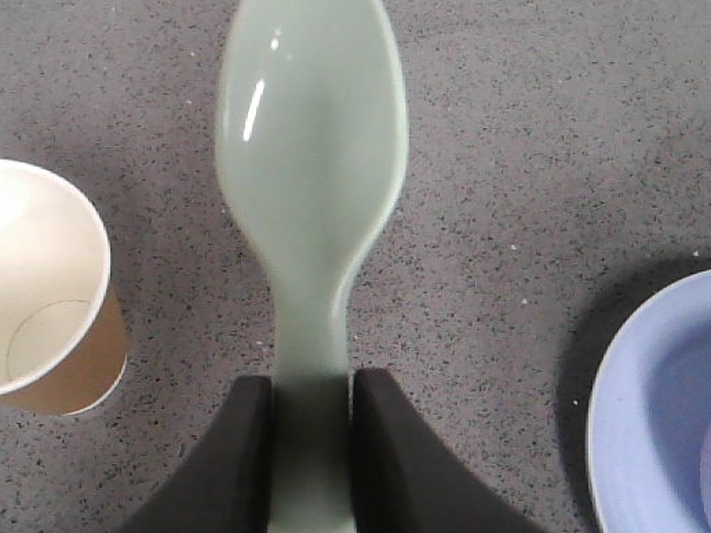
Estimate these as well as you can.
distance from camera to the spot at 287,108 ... 16.0 cm.
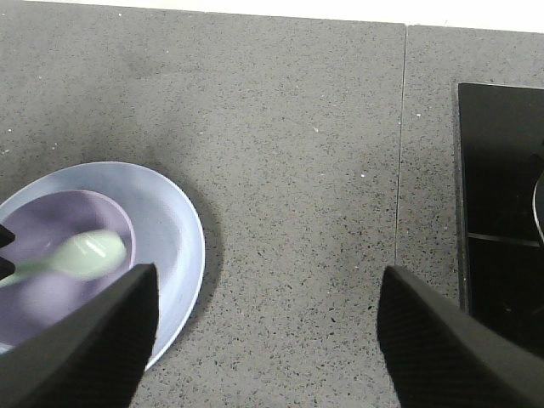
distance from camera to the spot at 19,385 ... 6.2 cm.
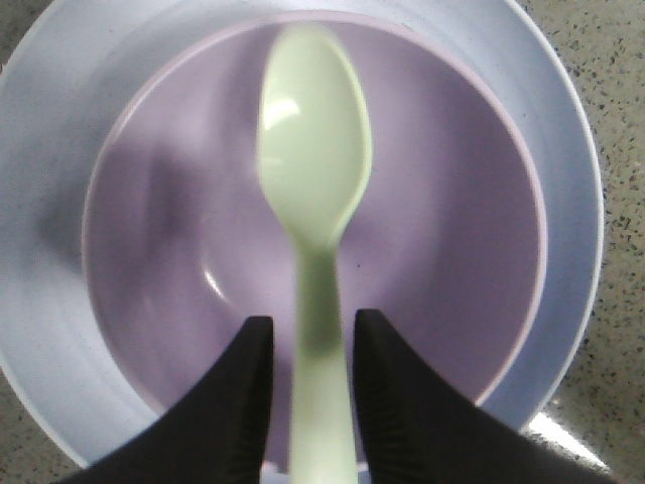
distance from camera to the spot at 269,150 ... 14.6 cm.
